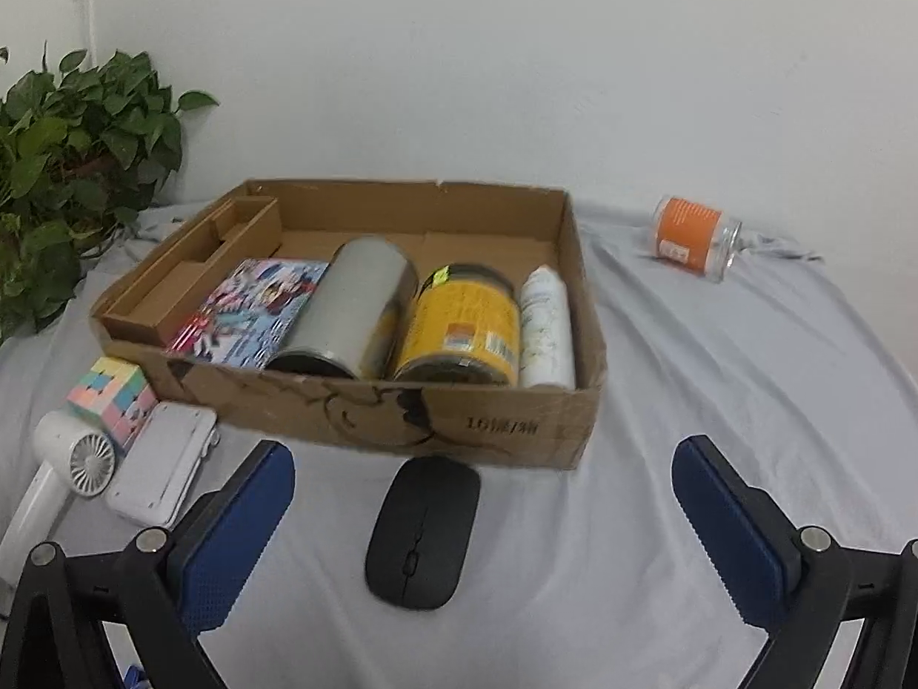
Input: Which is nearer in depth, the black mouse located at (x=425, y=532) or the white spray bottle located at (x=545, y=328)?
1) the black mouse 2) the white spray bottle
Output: 1) the black mouse
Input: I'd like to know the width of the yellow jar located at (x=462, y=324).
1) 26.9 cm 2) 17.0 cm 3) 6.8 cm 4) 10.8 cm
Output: 3) 6.8 cm
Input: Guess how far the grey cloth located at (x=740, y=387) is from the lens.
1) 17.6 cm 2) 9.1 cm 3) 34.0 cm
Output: 3) 34.0 cm
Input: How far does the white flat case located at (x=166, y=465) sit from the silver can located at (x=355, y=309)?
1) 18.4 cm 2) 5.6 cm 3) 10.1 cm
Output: 1) 18.4 cm
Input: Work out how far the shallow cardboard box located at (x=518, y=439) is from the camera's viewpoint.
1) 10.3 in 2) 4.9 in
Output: 1) 10.3 in
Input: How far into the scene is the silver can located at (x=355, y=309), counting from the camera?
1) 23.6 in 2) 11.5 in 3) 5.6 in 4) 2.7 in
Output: 2) 11.5 in
